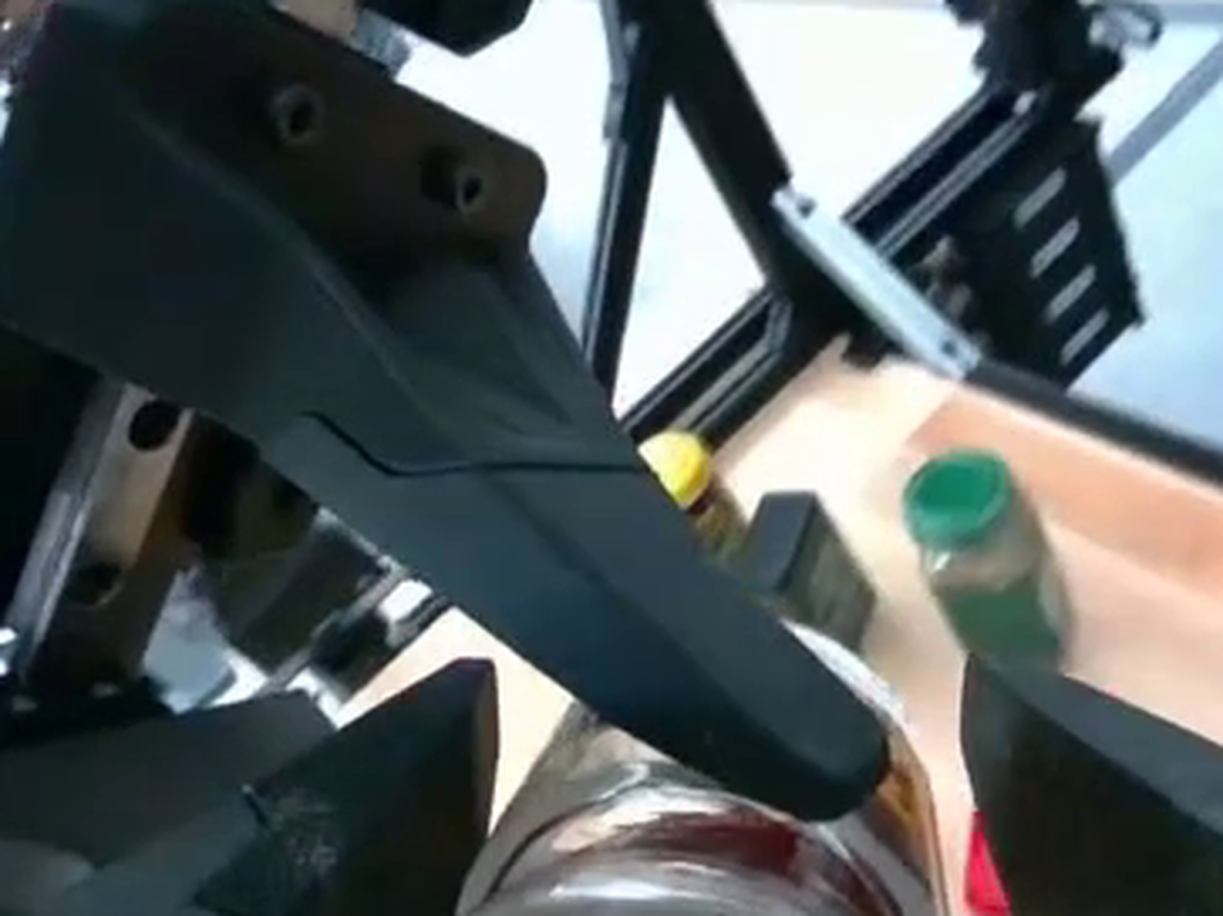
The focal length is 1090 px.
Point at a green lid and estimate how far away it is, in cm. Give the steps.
Pixel: (958, 489)
Opposite edges: (904, 500), (1009, 500)
Size in pixels = 1009 − 904 = 105 px
Real size ≈ 4.0 cm
Depth = focal length × real size / size in pixels = 1090 × 4.0 / 105 = 41.5 cm
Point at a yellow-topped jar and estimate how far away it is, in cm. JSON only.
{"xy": [719, 506], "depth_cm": 54.2}
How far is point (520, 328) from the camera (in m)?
0.110
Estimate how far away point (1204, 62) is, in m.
2.008
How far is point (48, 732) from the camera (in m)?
0.123
